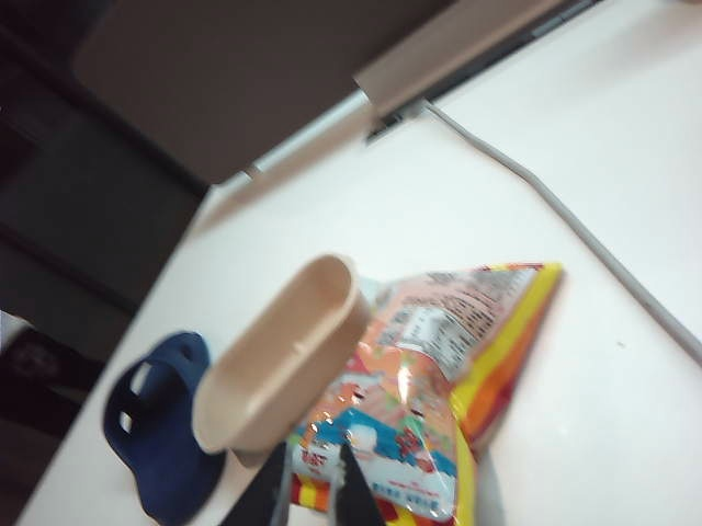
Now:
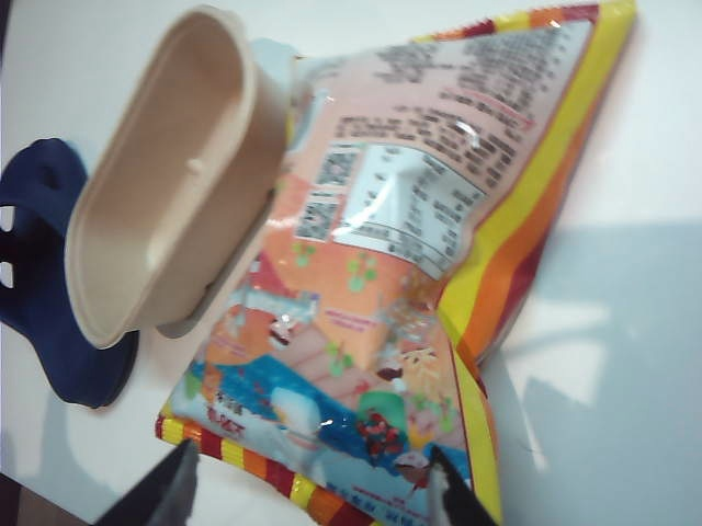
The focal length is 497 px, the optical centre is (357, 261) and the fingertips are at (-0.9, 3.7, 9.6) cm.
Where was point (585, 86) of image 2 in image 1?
[534, 298]
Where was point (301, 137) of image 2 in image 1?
[383, 305]
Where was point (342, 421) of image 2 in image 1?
[388, 436]
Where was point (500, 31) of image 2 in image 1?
[491, 270]
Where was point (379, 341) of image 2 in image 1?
[413, 393]
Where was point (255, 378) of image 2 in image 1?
[340, 423]
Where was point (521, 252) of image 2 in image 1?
[500, 381]
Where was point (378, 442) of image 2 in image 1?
[407, 446]
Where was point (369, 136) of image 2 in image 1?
[418, 303]
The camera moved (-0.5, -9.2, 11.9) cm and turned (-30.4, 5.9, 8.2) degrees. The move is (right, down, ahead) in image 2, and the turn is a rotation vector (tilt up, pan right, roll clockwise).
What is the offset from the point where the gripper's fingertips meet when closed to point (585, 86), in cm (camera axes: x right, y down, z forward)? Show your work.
Same point in image 1: (534, 298)
Lens distortion: small
With the camera's turn undone = (534, 298) rotated by (30.4, -5.9, -8.2) degrees = (478, -5)
Shift in x = 478 − 585 = -107 px
Pixels from centre = 478 − 357 = 121 px
Depth = (focal length × move right − pixels from centre × move ahead) ÷ shift = (497 × (-0.5) − 121 × 11.9) ÷ (-107) = (-248.5 − 1439.9) ÷ (-107) = -1688.4 ÷ (-107) = 15.8 cm
Right of the camera = (x − centre x) × depth ÷ focal length = (585 − 357) × 15.8 ÷ 497 = 7.2 cm
Down from the camera = (y − centre y) × depth ÷ focal length = (86 − 261) × 15.8 ÷ 497 = -5.6 cm
Offset = (right, down, depth) − fingertips = (7.2, -5.6, 15.8) − (-0.9, 3.7, 9.6) = (8.1, -9.3, 6.2) cm
Would the fingertips close on that exact spot? no
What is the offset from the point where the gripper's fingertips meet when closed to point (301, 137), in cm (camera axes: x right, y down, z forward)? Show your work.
Same point in image 1: (383, 305)
Lens distortion: small
With the camera's turn undone = (383, 305) rotated by (30.4, -5.9, -8.2) degrees = (317, 26)
Shift in y = 26 − 137 = -111 px
Pixels from centre = 26 − 261 = -235 px
Depth = (focal length × move down − pixels from centre × move ahead) ÷ shift = (497 × (-9.2) − (-235) × 11.9) ÷ (-111) = (-4572.4 − (-2796.5)) ÷ (-111) = -1775.9 ÷ (-111) = 16.0 cm
Right of the camera = (x − centre x) × depth ÷ focal length = (301 − 357) × 16.0 ÷ 497 = -1.8 cm
Down from the camera = (y − centre y) × depth ÷ focal length = (137 − 261) × 16.0 ÷ 497 = -4.0 cm
Offset = (right, down, depth) − fingertips = (-1.8, -4.0, 16.0) − (-0.9, 3.7, 9.6) = (-0.9, -7.7, 6.4) cm
Would the fingertips close on that exact spot? no
